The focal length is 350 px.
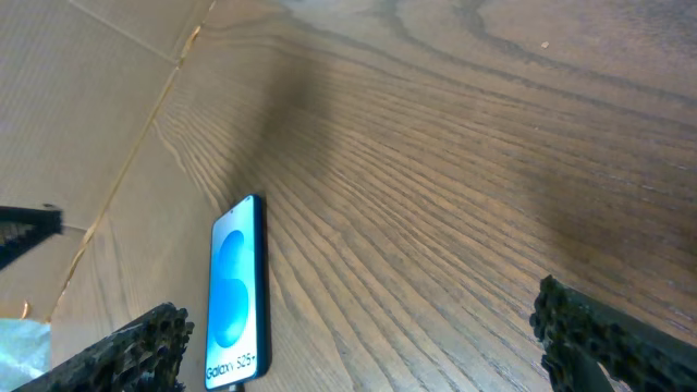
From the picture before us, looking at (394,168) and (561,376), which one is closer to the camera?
(561,376)

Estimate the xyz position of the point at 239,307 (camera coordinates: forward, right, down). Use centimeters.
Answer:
(28.9, -8.7, 9.3)

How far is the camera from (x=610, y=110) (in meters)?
0.164

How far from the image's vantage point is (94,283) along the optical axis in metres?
0.596

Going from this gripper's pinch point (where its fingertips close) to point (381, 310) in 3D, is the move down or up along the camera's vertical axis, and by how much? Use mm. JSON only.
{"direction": "down", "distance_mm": 34}

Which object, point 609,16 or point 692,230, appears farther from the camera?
point 609,16

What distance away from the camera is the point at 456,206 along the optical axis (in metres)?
0.200

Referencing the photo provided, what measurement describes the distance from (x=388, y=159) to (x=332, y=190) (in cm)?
5.2

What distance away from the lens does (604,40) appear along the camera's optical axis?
0.176 metres

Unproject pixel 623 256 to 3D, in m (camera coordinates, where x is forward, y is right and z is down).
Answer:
(0.143, 0.114, 0.025)

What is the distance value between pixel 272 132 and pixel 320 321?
204 mm

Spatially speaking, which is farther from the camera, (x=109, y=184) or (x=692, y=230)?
(x=109, y=184)

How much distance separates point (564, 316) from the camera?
8.0 centimetres

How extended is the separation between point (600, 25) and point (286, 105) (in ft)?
0.870

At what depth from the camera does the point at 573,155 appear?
16.9 cm

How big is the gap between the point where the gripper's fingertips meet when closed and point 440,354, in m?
0.108

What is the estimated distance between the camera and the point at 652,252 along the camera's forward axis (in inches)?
5.42

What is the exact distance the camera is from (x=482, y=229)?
18.6 cm

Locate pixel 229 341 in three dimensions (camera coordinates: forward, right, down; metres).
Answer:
(0.283, -0.093, 0.118)

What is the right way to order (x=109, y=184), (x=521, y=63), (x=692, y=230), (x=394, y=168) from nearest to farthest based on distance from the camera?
1. (x=692, y=230)
2. (x=521, y=63)
3. (x=394, y=168)
4. (x=109, y=184)

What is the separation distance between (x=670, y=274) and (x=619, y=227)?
0.078ft

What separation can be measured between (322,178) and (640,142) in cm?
19.9

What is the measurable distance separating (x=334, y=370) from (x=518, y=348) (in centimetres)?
11.1

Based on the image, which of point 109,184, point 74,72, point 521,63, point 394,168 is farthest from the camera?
point 109,184

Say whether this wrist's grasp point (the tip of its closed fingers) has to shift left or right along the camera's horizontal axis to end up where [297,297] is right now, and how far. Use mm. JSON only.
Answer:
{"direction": "left", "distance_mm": 35}

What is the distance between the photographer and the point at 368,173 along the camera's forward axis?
0.254m

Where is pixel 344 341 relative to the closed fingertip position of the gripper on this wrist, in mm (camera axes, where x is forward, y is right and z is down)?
(125, 0, 57)
